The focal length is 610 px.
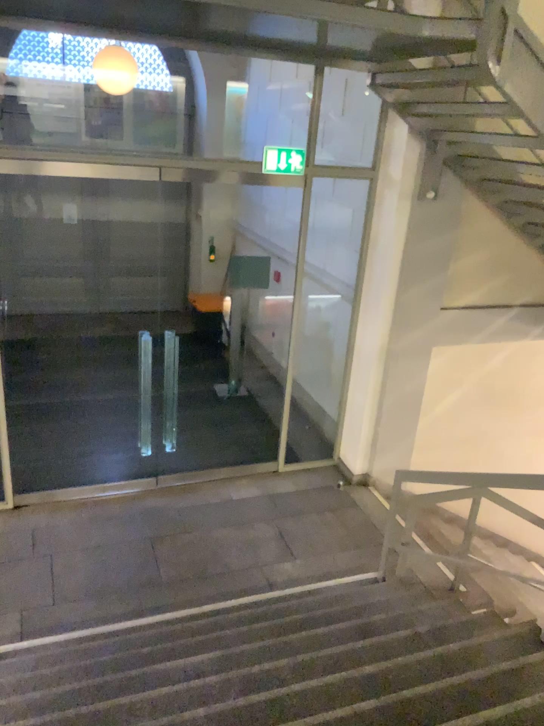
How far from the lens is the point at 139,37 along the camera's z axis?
3832mm

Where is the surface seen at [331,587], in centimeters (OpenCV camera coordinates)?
(42, 162, 425)

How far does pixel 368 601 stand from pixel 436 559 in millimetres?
1126

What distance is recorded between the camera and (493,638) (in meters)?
3.06

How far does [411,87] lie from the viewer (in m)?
4.20

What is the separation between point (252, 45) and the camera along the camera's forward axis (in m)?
4.03

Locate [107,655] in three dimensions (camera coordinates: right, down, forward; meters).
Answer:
(-0.90, 1.65, 3.33)

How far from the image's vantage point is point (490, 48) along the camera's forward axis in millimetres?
3213

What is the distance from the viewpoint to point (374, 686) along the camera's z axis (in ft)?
8.61

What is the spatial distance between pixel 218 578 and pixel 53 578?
47.6 inches

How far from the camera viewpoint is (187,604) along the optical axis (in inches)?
164

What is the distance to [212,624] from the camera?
3693 mm

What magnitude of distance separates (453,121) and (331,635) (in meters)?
3.55

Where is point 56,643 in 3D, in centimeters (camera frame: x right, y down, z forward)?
(-127, 171, 361)

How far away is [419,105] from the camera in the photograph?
14.4ft
